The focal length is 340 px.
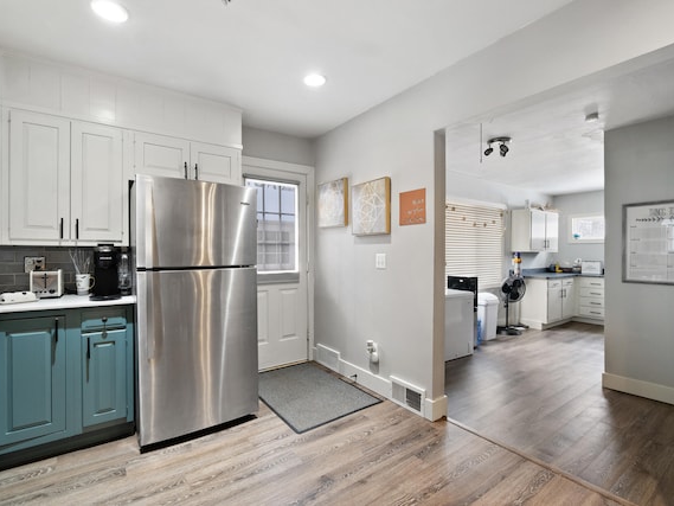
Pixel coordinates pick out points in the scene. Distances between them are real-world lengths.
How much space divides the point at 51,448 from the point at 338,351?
2.34 meters

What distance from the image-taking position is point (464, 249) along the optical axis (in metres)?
5.28

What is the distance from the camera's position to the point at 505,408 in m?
2.82

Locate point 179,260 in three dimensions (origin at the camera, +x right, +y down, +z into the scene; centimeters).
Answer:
(-106, 5, 227)

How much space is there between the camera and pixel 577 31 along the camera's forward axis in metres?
1.74

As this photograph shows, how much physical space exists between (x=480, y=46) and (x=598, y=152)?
2.98 meters

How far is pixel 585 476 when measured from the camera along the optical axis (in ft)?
6.40

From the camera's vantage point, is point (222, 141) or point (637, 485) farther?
point (222, 141)

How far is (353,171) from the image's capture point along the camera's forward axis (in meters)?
3.35

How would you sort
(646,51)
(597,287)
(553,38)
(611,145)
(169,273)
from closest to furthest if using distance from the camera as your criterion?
1. (646,51)
2. (553,38)
3. (169,273)
4. (611,145)
5. (597,287)

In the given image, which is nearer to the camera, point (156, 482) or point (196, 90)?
point (156, 482)

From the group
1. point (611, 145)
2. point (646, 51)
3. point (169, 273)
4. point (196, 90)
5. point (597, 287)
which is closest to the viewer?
point (646, 51)

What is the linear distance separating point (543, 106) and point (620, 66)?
4.58ft

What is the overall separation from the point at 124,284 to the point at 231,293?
99 centimetres

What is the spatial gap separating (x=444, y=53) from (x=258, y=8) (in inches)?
47.7

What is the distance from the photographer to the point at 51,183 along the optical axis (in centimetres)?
235

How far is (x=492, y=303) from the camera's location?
4.96 m

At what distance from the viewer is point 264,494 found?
1.81m

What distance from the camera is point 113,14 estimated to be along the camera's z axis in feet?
6.15

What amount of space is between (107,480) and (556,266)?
7.46 meters

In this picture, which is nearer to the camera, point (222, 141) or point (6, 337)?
point (6, 337)

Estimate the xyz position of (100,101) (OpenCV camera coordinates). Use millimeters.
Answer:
(-1755, -1123, 2502)

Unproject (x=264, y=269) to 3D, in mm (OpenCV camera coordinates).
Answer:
(-790, 181, 3699)
